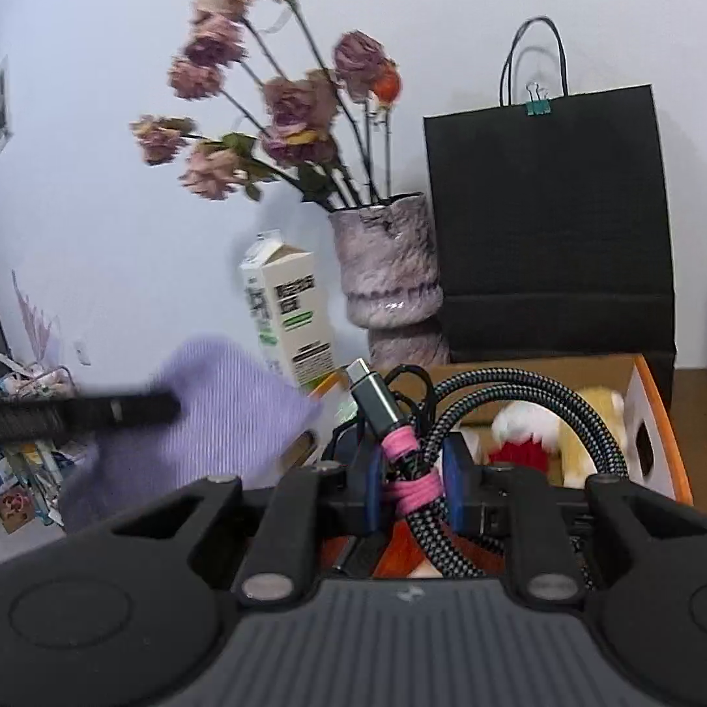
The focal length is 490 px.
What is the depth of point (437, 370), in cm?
48.5
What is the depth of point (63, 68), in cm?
92.4
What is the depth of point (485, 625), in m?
0.049
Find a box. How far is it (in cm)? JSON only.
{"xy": [285, 296], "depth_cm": 53.8}
